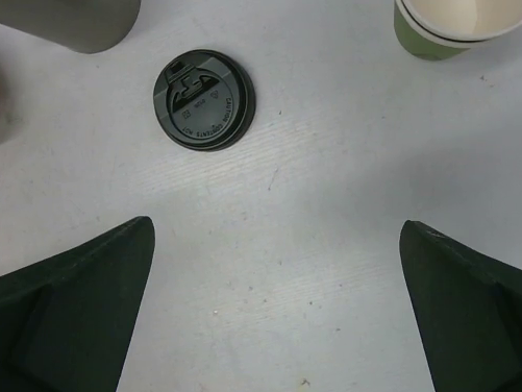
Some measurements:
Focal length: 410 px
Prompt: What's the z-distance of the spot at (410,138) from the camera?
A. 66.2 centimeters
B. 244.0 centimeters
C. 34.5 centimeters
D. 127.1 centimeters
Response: C

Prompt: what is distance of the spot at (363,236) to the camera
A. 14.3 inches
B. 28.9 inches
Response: A

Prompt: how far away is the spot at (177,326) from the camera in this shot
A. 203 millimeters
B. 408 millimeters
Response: B

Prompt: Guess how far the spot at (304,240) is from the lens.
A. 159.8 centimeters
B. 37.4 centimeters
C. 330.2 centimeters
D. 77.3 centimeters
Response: B

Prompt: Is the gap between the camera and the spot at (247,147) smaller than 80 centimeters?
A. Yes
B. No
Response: A

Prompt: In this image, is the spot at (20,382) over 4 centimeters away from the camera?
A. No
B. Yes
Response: B

